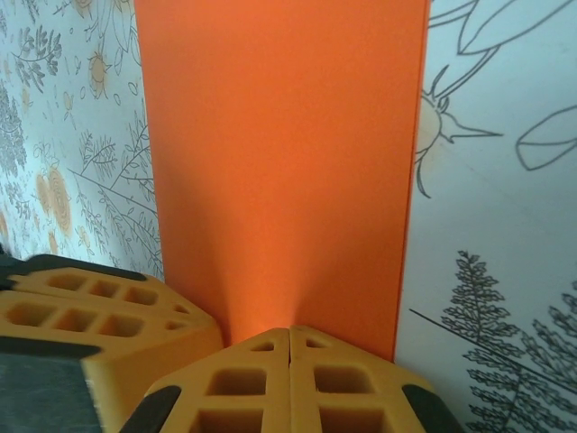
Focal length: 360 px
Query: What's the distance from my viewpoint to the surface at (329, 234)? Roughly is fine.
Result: 8 cm
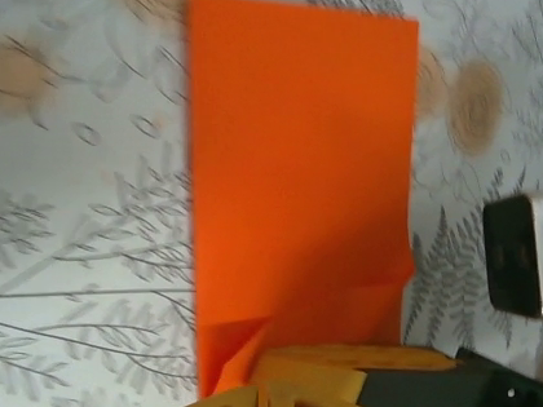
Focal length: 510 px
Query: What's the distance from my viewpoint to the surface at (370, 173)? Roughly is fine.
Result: 19 cm
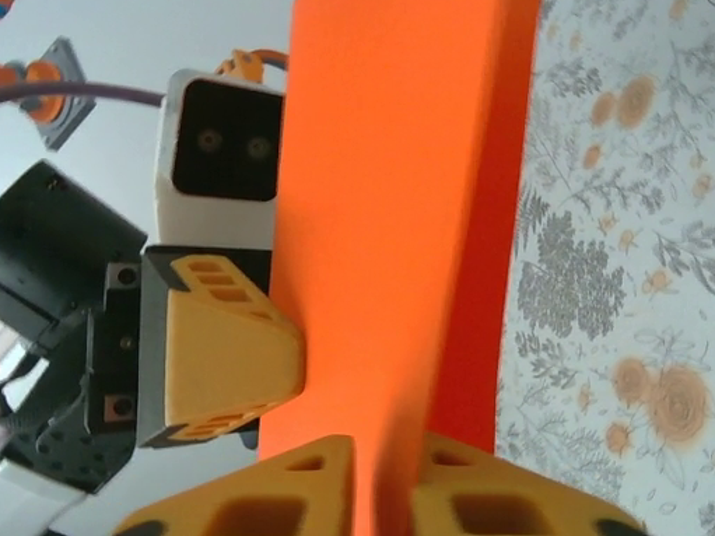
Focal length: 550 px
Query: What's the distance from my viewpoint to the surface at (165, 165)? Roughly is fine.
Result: 19 cm
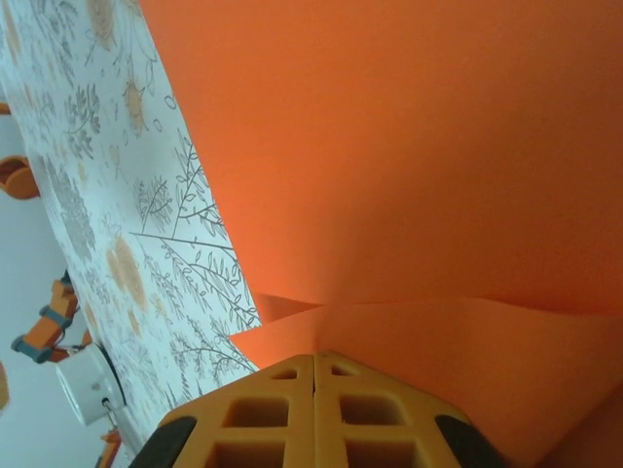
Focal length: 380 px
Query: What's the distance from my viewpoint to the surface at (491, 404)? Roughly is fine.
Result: 6 cm
